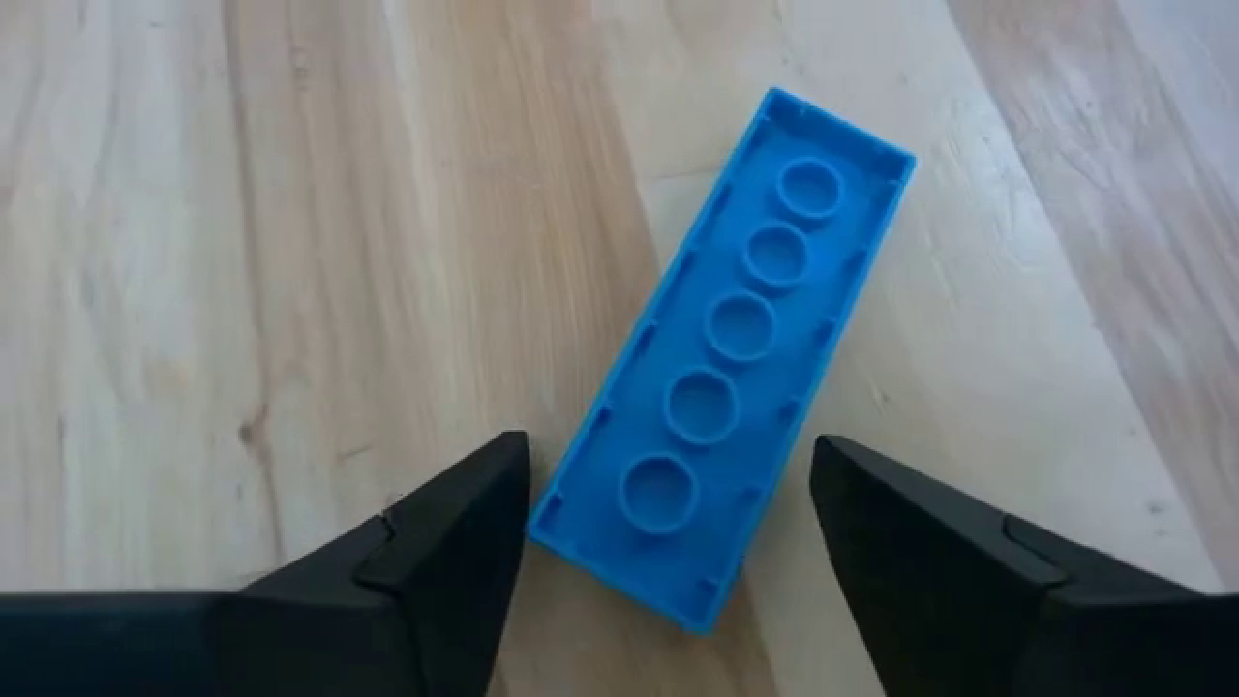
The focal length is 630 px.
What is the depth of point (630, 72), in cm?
12.3
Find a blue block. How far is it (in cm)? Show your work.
Position in the image: (655, 496)
Opposite edges: (644, 313), (812, 397)
Span in the image = √((812 − 644)² + (397 − 313)²) = 188 px
Physical span ≈ 2.9 cm
Depth = focal length × physical span / span in the image = 630 × 2.9 / 188 = 9.7 cm
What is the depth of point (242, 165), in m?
0.109
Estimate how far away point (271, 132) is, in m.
0.112
